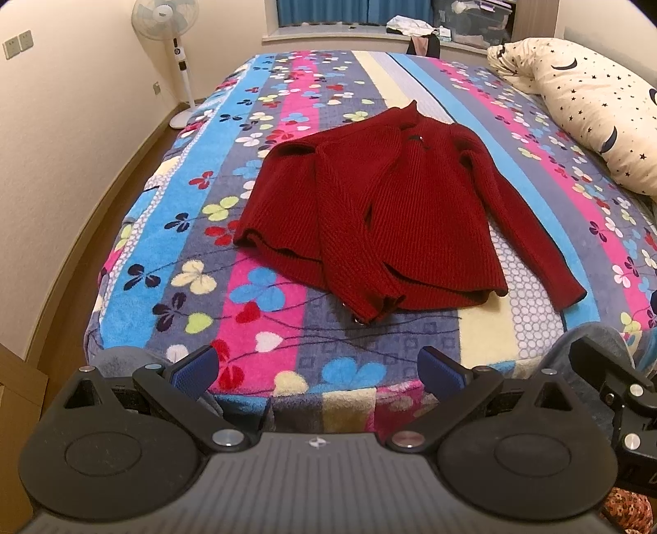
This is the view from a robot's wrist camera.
What's the distance to point (496, 122) from the camera position?
(a) 0.469 m (b) 0.160 m (c) 0.802 m (d) 0.274 m
-> c
What's the distance to point (488, 96) from the camera position?
(a) 0.541 m (b) 0.982 m (c) 0.299 m (d) 0.165 m
-> b
What's the distance to point (231, 95) from the camera position?
(a) 0.600 m (b) 0.898 m
-> b
What's the distance to point (299, 47) from the camera position?
(a) 1.707 m (b) 3.404 m
-> a
What's the distance to point (106, 245) from the camera position?
(a) 0.559 m (b) 1.166 m
-> b
